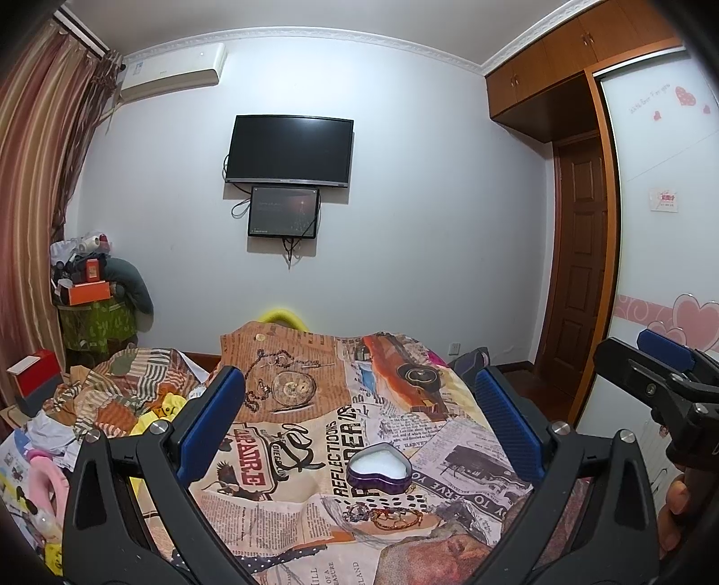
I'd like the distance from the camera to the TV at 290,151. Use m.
~1.40m.

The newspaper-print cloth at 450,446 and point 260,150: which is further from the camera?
Point 260,150.

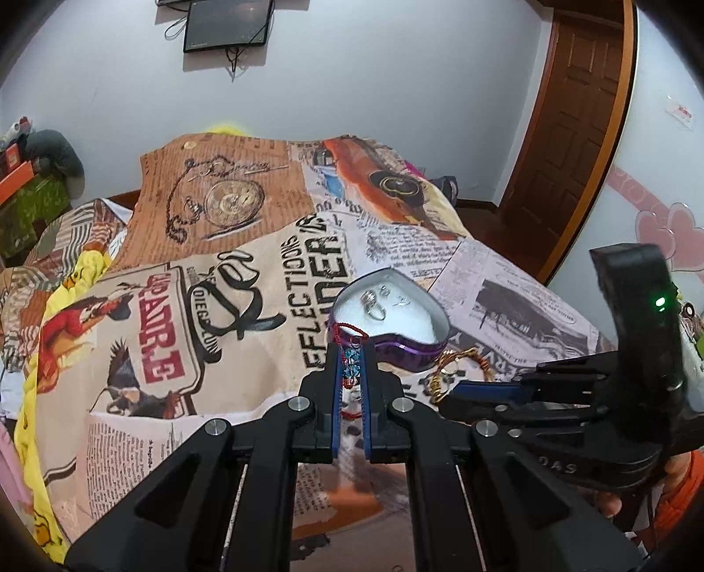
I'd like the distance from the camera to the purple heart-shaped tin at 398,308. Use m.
~0.24m.

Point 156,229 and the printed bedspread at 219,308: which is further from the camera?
Point 156,229.

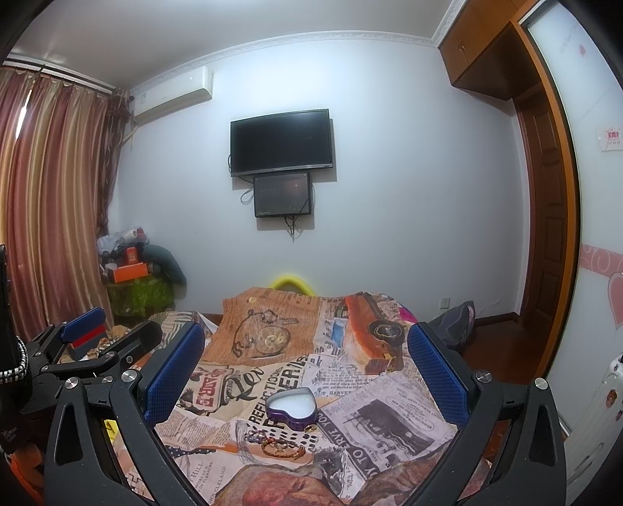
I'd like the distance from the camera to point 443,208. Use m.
~1.51m.

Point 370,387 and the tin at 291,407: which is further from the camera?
Point 370,387.

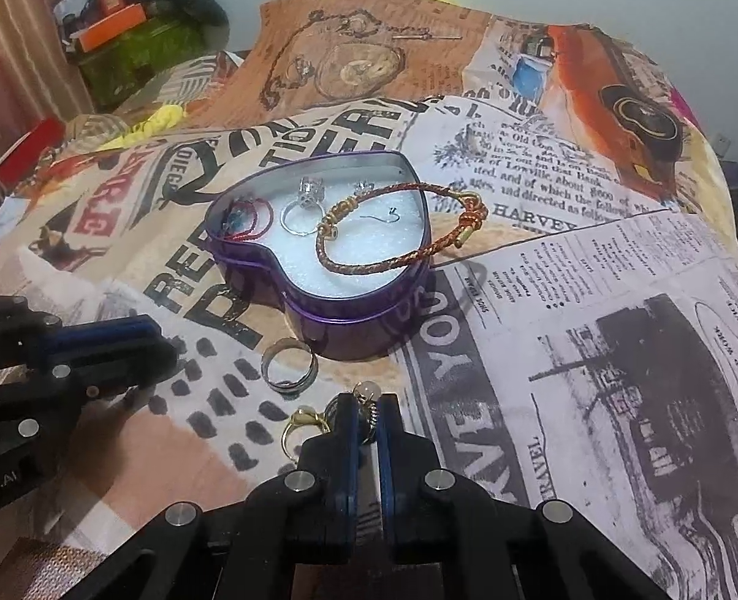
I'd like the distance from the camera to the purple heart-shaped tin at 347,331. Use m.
~0.13m.

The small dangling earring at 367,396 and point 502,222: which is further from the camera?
Point 502,222.

